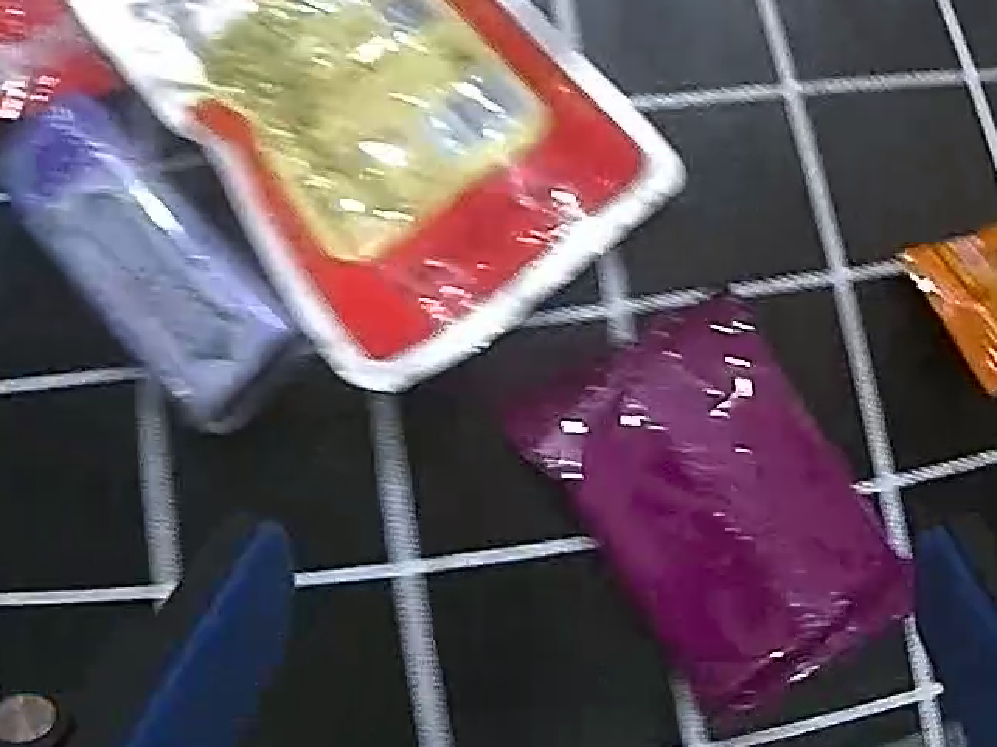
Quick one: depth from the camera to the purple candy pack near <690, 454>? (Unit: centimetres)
about 18.9 centimetres
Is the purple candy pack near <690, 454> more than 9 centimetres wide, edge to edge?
no
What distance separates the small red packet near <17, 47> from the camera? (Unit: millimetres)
about 200 millimetres
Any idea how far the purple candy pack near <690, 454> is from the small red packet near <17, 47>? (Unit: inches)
about 7.4 inches
